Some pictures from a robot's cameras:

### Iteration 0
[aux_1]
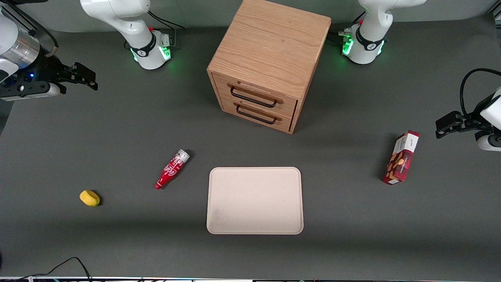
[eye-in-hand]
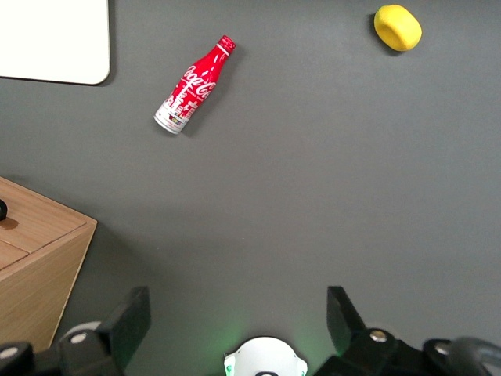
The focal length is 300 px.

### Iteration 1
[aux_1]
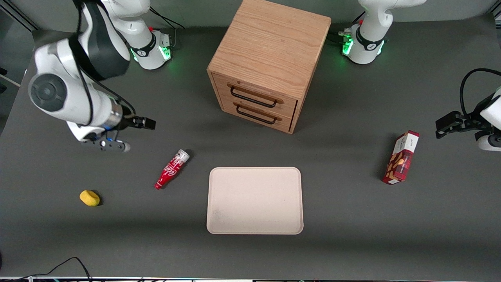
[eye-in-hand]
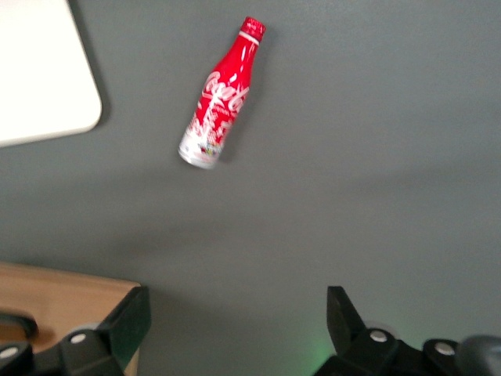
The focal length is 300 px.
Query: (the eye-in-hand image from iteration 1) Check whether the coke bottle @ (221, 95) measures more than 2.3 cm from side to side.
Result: yes
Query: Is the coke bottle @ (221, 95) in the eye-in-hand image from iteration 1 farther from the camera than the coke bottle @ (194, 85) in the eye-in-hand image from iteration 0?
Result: no
